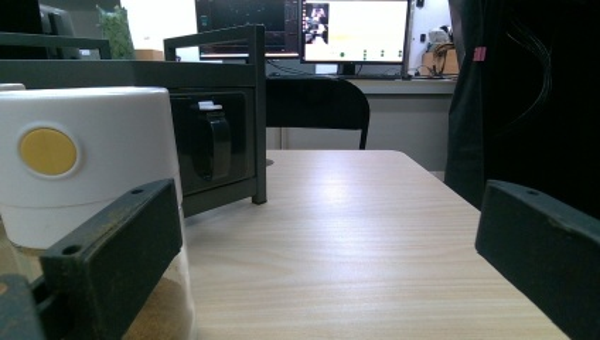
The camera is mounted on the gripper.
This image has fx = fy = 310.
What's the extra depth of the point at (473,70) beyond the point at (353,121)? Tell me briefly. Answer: Roughly 0.17 metres.
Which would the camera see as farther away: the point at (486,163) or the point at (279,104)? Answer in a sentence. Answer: That would be the point at (486,163).
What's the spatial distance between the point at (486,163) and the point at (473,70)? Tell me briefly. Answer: Looks like 0.39 metres.
